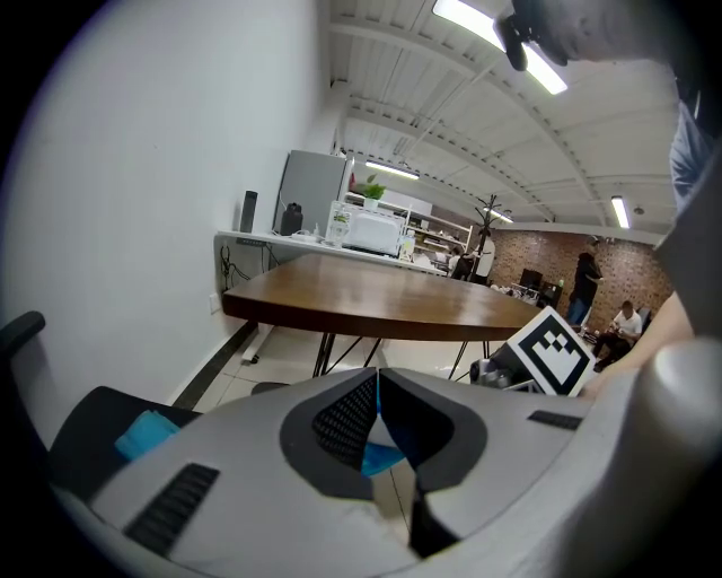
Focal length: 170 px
Input: Report the depth value at the spot at pixel x=461, y=168. A rough figure will do.
Output: Roughly 10 ft.
Input: Give me the range from the camera to the spot at pixel x=283, y=349. A rough figure will do.
Output: Roughly 3 ft.
Input: The spot at pixel x=446, y=365 — depth? A rough figure will do.
Output: Roughly 4 ft.
Input: The spot at pixel x=406, y=147 is how far from the camera? A rough figure will do.
Output: Roughly 9 ft.
Input: For this photo, is the spot at pixel x=284, y=318 or the spot at pixel x=307, y=244 closer to the camera?
Output: The spot at pixel x=284, y=318.
Input: What's the range from the camera to the spot at pixel x=503, y=209? A rough figure will do.
Output: Roughly 12 ft.
Input: Can you estimate how far the spot at pixel x=307, y=244 is from the spot at pixel x=406, y=147? A rough figure will do.
Output: Roughly 11 ft.
Input: what's the real distance the spot at pixel x=284, y=318 to the spot at pixel x=283, y=349
A rough figure will do.
Output: Roughly 3 ft.
